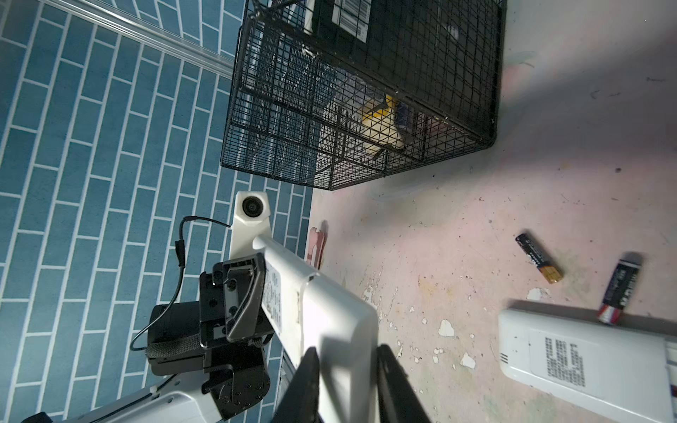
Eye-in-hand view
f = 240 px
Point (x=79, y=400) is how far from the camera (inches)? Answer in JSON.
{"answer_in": 20.0}
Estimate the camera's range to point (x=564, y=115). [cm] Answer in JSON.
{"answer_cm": 20.9}
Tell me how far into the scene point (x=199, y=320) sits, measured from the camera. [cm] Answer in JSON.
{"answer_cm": 24.6}
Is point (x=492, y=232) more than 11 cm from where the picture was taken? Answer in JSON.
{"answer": true}
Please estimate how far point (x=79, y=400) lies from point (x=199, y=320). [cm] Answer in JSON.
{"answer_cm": 55.9}
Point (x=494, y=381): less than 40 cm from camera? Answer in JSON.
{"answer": true}
